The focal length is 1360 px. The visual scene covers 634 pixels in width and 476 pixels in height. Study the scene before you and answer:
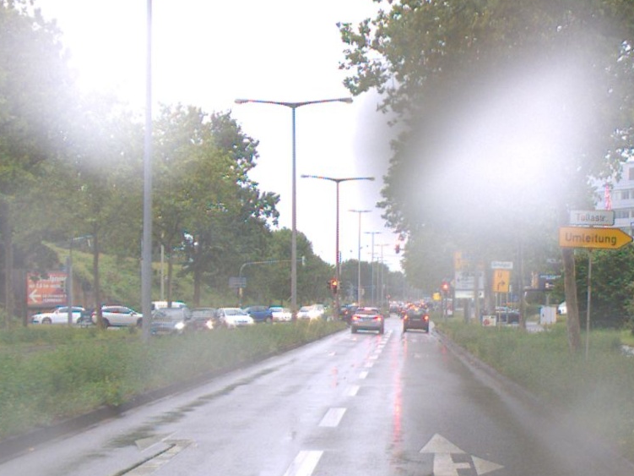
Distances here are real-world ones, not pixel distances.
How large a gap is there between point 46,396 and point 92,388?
3648 millimetres

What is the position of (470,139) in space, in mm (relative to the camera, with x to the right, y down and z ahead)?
(4227, -2567, 37407)

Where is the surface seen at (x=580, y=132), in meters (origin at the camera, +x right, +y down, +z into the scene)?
(6.10, -2.33, 31.28)

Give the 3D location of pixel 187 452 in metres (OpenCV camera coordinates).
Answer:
(-1.29, 2.07, 13.83)

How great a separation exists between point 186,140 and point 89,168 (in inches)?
1350

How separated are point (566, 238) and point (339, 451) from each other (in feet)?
30.0

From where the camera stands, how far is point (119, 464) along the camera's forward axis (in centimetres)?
1301

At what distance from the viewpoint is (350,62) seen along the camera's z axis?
110 feet

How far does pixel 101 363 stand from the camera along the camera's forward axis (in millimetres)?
20308

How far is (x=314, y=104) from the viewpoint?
2414 inches

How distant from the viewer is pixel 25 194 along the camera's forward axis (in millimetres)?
45156

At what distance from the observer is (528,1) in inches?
757

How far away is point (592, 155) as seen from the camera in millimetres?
29393

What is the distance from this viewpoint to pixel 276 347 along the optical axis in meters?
43.0

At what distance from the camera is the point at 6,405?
46.8ft

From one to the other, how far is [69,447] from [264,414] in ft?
14.2

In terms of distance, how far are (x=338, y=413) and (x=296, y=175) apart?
4263 centimetres
